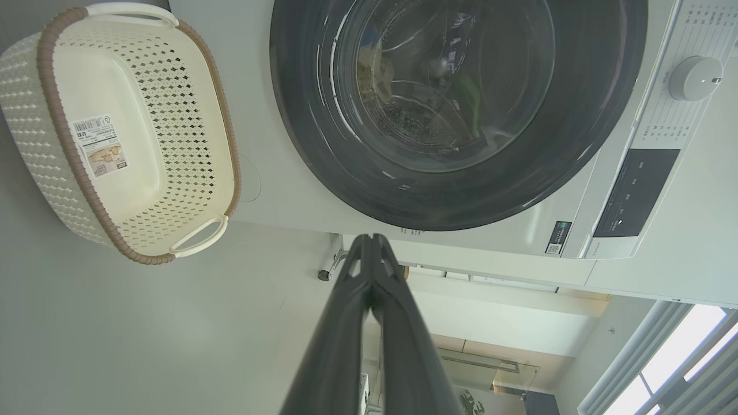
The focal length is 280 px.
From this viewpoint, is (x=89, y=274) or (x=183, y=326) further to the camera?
(x=183, y=326)

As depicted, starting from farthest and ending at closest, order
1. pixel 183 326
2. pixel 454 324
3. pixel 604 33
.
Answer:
pixel 454 324 → pixel 183 326 → pixel 604 33

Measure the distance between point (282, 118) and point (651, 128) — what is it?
1.724 feet

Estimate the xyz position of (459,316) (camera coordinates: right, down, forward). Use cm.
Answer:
(121.4, 153.5, 375.6)

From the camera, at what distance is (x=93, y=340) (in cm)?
39.5

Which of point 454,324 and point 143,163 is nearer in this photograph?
point 143,163

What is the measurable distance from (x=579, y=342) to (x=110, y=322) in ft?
15.279

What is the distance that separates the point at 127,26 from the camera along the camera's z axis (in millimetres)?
300

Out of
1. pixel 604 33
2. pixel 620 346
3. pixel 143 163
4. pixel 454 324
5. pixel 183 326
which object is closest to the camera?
pixel 604 33

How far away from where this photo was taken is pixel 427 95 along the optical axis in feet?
1.417

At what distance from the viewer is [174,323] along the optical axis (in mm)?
540

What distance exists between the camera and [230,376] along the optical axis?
0.730 meters

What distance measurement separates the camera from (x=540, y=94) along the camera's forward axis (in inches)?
15.10

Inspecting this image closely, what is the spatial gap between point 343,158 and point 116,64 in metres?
0.355

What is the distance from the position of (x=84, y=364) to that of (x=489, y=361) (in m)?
4.565

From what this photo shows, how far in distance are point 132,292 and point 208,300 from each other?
19.6 cm

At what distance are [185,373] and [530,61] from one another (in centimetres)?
84.6

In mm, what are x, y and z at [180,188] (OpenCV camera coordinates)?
(-322, -25, 470)

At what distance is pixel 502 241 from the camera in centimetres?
48.1

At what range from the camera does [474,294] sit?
3.616 m

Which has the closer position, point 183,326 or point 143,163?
point 143,163

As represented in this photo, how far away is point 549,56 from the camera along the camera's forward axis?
0.362 metres

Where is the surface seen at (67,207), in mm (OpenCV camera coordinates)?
(-312, 5, 273)
